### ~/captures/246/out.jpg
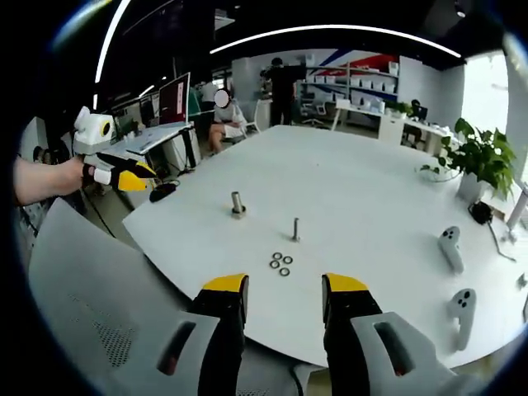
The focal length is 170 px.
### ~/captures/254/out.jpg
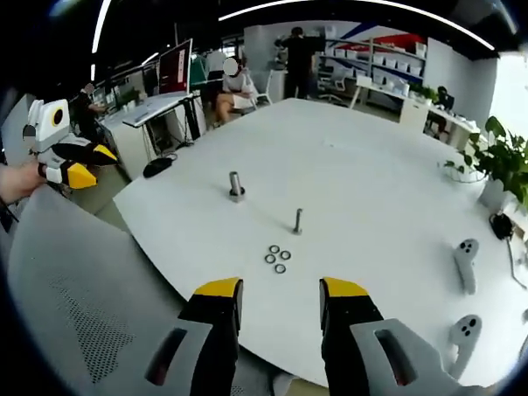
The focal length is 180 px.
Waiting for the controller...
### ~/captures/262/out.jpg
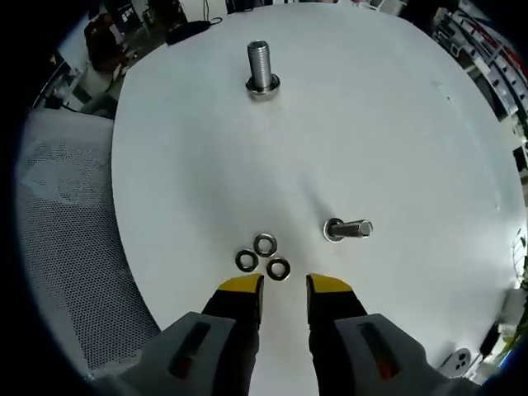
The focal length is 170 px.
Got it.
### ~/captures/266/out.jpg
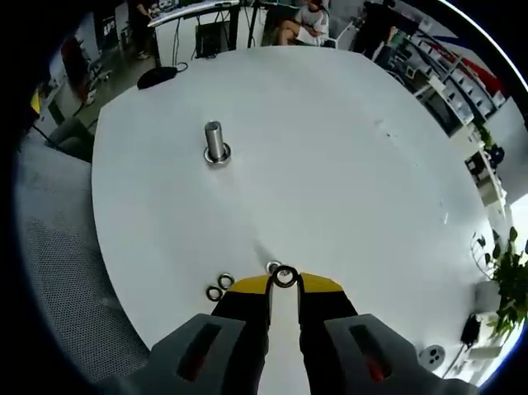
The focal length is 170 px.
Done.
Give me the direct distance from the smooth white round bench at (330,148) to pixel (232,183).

around 16.2 cm

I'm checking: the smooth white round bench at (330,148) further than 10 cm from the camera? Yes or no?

yes

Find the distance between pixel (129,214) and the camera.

around 17.2 cm

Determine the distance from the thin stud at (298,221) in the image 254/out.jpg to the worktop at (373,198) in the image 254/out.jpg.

around 20.8 cm

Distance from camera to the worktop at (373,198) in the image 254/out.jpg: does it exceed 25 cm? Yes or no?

yes

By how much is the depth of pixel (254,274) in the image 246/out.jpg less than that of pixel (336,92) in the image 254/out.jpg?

348.9 cm

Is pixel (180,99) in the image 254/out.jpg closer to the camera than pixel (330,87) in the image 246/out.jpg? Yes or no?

yes

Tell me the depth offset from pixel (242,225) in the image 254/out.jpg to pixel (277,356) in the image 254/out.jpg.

around -17.1 cm

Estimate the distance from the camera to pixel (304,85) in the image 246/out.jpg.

around 464.4 cm

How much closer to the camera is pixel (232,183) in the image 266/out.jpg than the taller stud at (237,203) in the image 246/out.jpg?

17.8 cm

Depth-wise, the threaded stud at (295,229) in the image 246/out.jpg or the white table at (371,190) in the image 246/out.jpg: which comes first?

the threaded stud

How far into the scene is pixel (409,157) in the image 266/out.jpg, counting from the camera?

around 31.3 cm

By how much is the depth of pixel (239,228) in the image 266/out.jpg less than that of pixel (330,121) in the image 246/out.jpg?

404.8 cm

